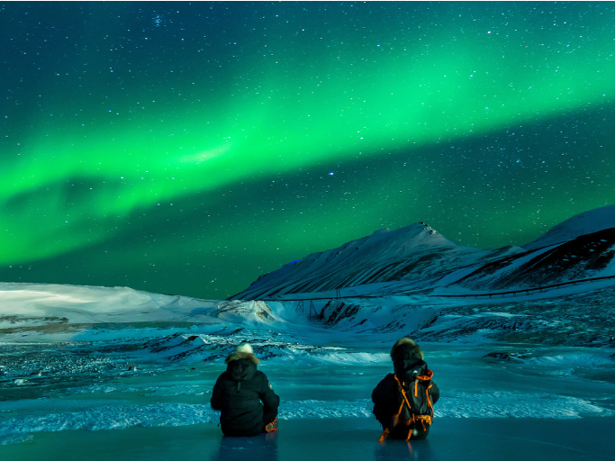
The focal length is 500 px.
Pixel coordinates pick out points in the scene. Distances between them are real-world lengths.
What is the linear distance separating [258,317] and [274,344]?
42874mm

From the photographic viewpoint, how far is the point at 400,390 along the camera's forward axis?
5993 mm

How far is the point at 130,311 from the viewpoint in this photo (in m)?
69.1

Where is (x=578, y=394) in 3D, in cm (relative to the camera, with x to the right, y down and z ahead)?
(584, 357, 1128)

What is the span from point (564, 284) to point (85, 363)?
58.3m

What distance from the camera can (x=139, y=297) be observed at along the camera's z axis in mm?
75447

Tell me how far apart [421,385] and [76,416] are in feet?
19.2

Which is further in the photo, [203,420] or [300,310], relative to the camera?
[300,310]

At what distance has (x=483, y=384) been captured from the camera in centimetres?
1296

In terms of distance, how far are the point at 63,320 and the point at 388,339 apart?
133ft

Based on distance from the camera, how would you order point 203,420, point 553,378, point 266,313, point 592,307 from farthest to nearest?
point 266,313, point 592,307, point 553,378, point 203,420

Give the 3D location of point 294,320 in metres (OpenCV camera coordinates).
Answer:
(-2.03, 13.62, 75.16)

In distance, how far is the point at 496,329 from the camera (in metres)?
39.6

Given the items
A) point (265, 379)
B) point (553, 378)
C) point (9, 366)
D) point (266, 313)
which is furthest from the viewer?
point (266, 313)

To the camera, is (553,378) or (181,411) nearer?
(181,411)

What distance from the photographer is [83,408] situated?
9.06 metres

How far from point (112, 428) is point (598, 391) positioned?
35.0ft

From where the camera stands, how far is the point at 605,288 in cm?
5460

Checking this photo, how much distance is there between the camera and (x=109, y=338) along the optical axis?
42126 millimetres

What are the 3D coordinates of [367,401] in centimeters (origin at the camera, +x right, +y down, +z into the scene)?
(118, 339, 997)

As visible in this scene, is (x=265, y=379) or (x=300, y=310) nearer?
(x=265, y=379)

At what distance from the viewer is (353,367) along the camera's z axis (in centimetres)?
1828

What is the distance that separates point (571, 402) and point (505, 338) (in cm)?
2748
